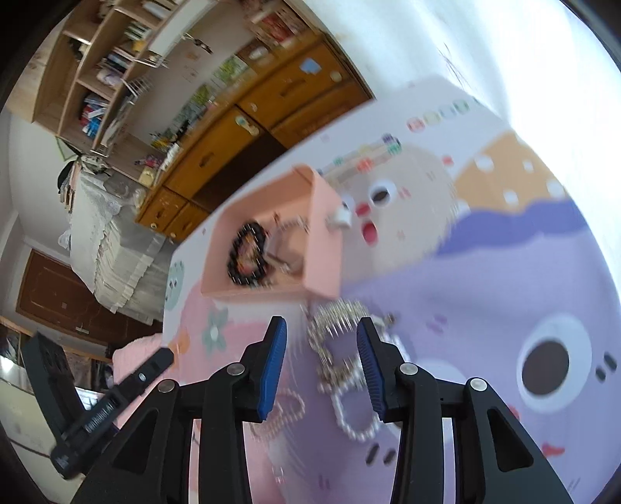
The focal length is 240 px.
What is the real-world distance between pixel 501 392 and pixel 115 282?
6.597 feet

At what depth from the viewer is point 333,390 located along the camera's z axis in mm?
183

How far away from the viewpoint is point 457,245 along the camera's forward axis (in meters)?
0.165

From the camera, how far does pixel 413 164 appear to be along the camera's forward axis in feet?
0.694

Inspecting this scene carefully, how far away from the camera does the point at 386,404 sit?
6.1 cm

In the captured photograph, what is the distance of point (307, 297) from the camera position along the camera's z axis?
0.725 feet

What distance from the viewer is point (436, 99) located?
0.720 ft

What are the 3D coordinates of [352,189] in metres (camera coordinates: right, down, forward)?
(0.034, -0.082, 0.247)

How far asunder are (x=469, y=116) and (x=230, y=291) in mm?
322

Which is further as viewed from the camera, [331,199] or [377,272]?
[331,199]

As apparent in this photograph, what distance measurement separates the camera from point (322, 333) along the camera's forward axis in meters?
0.195

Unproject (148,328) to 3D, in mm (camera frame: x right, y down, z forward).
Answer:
(-2049, 737, 2240)

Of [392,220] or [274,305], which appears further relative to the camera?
[274,305]

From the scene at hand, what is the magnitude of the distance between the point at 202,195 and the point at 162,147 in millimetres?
564

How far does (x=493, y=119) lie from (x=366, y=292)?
232mm

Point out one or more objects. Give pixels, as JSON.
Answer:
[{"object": "silver chain", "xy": [333, 322]}]

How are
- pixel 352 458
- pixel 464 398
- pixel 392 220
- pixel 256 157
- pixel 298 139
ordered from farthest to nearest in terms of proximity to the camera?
pixel 256 157, pixel 298 139, pixel 392 220, pixel 352 458, pixel 464 398

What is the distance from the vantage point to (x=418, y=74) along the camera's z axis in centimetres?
27.1
